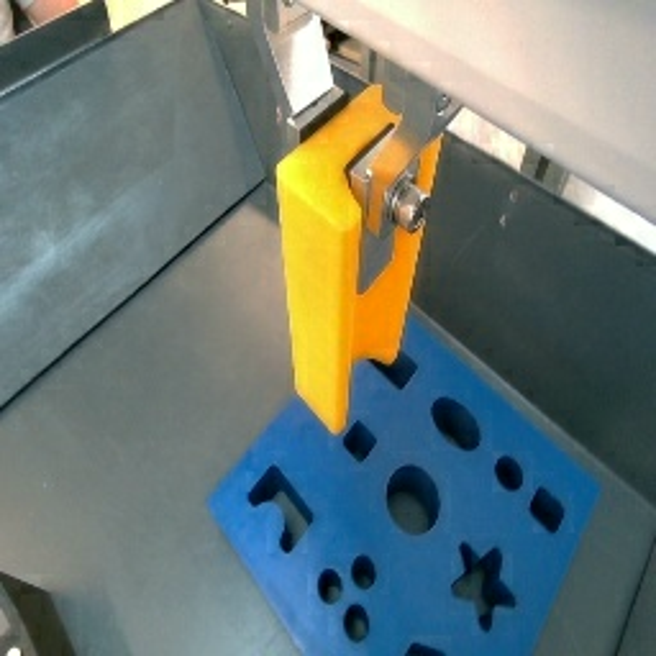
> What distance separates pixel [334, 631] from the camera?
11.1 inches
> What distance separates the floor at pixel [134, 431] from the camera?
16.2 inches
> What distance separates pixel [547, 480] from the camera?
12.8 inches
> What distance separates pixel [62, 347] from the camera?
17.9 inches
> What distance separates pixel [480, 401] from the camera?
14.1 inches
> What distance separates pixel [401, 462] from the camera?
13.2 inches
